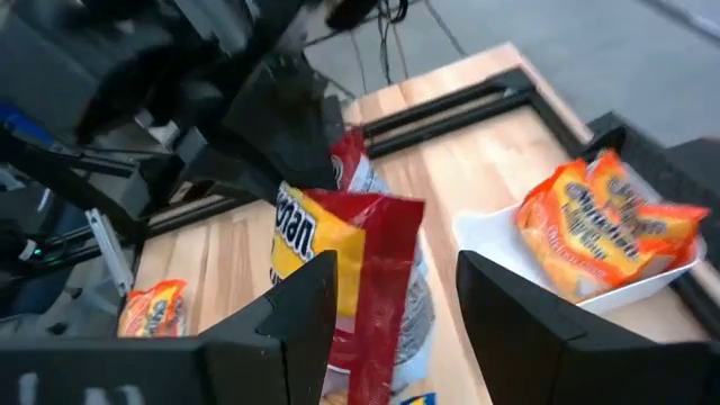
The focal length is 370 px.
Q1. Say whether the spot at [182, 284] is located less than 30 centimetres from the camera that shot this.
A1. no

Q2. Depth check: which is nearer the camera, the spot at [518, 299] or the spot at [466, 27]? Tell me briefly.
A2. Looks like the spot at [518, 299].

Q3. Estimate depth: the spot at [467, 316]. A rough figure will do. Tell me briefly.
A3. 10 centimetres, roughly.

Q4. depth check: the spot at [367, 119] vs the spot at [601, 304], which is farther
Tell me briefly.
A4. The spot at [367, 119] is deeper.

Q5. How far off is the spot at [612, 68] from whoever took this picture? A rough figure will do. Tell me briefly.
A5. Roughly 173 centimetres from the viewpoint.

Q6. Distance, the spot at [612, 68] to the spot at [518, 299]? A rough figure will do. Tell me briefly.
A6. About 214 centimetres.

